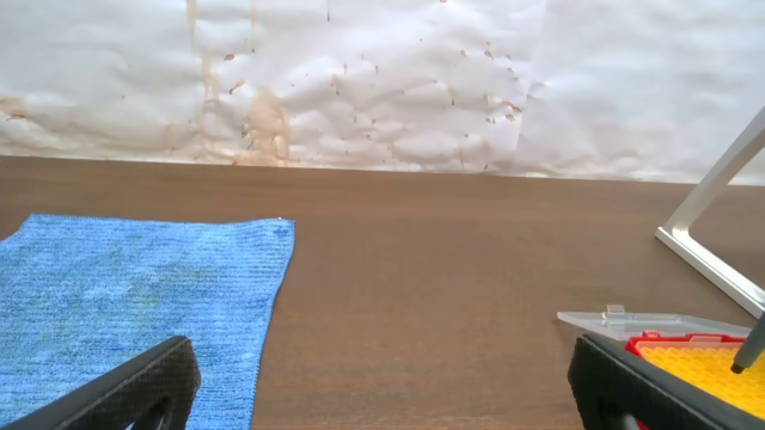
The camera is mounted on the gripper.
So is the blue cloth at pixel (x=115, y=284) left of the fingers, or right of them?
Left.
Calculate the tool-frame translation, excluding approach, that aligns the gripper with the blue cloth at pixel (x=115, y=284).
Left by 9.9 inches, down by 5.5 inches.
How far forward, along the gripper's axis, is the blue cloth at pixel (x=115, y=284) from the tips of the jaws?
Approximately 7.9 inches.
